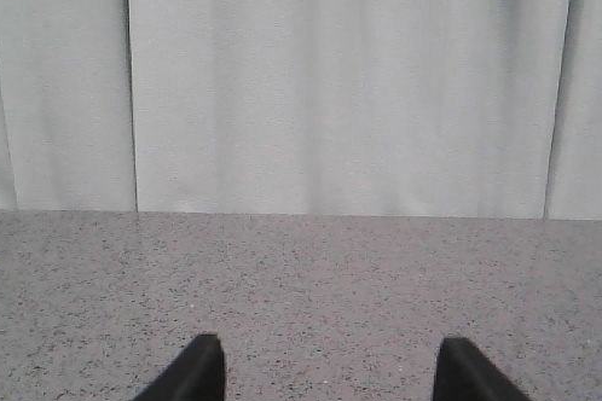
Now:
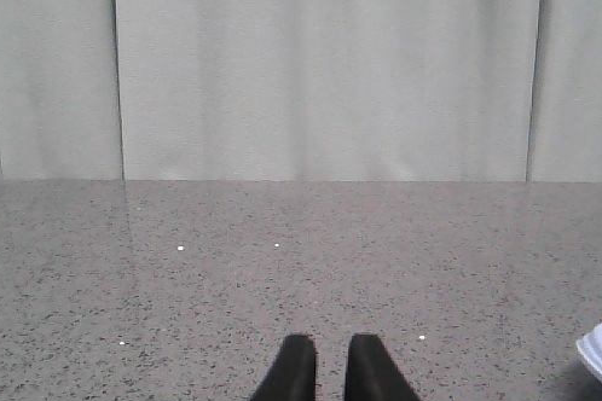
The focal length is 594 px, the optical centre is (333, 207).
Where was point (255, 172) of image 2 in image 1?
[268, 202]
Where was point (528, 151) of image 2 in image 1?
[547, 188]
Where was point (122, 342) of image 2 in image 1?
out of view
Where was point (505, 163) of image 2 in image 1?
[523, 199]
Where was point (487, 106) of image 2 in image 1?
[507, 142]
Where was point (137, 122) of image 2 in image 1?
[150, 152]
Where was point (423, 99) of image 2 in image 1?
[441, 134]
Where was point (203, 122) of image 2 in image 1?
[217, 153]
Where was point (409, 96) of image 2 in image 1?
[426, 130]
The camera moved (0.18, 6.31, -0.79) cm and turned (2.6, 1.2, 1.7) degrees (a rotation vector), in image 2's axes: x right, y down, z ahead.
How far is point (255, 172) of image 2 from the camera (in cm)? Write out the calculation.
Same point in image 1: (268, 202)
Lens distortion: small
Corrected for the turn = (268, 202) rotated by (-2.6, -1.2, -1.7) degrees = (256, 231)
Disparity in y = 231 - 172 = 59 px
Pixels from centre = 231 - 207 = 24 px
Depth = (focal length × move down - pixels from centre × move ahead) / disparity = (594 × 6.31 - 24 × (-0.79)) / 59 = (3748.14 - (-18.96)) / 59 = 3767.1 / 59 = 63.8 cm
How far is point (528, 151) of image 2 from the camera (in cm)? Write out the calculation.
Same point in image 1: (547, 188)
Lens distortion: small
Corrected for the turn = (547, 188) rotated by (-2.6, -1.2, -1.7) degrees = (533, 209)
Disparity in y = 209 - 151 = 58 px
Pixels from centre = 209 - 207 = 2 px
Depth = (focal length × move down - pixels from centre × move ahead) / disparity = (594 × 6.31 - 2 × (-0.79)) / 58 = (3748.14 - (-1.58)) / 58 = 3749.72 / 58 = 64.7 cm
